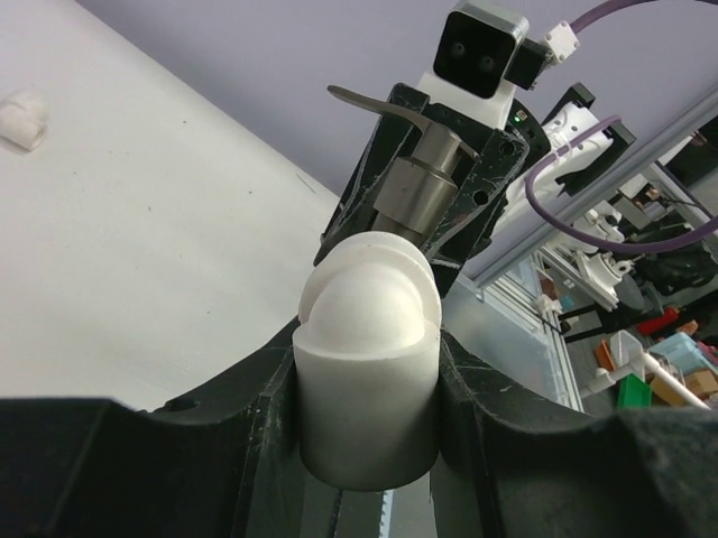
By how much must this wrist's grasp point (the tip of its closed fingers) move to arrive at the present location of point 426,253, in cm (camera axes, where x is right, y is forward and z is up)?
(2.8, 5.6, 2.7)

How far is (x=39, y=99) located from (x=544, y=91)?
71.1 centimetres

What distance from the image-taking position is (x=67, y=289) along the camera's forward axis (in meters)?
0.42

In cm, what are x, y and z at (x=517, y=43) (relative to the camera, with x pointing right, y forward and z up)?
(8.1, 23.1, 12.1)

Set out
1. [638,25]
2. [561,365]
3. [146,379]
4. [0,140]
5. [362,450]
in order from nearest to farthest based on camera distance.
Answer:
1. [362,450]
2. [146,379]
3. [0,140]
4. [638,25]
5. [561,365]

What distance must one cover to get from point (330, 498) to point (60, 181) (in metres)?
0.45

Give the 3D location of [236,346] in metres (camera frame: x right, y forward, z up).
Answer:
(-0.146, 0.496, -0.088)

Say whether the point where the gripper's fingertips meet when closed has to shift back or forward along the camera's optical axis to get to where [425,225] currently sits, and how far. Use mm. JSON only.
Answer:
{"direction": "forward", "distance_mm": 44}

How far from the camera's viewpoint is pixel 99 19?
0.70 metres

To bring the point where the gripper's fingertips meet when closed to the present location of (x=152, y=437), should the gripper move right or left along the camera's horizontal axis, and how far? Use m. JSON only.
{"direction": "left", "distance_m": 0.022}

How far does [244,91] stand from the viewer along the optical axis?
781 millimetres

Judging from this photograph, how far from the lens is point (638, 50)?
66.6 cm

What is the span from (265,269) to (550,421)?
558 millimetres

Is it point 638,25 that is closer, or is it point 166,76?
point 638,25

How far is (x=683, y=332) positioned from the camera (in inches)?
133.46

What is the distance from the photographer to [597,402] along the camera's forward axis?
2.72 meters

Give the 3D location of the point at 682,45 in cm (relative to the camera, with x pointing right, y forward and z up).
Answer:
(48.1, 65.6, 34.0)

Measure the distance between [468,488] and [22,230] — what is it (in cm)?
50.4

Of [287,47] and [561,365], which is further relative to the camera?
[561,365]

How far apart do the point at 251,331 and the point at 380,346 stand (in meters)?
0.46

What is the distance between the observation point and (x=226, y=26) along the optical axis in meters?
0.72

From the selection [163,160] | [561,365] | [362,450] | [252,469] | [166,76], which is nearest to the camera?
[252,469]

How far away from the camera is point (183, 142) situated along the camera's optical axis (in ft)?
2.12

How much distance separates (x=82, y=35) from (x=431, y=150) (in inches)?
28.08

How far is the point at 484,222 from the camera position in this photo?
0.813 feet

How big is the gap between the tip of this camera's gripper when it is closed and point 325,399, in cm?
5.6

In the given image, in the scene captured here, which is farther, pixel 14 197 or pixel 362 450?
pixel 14 197
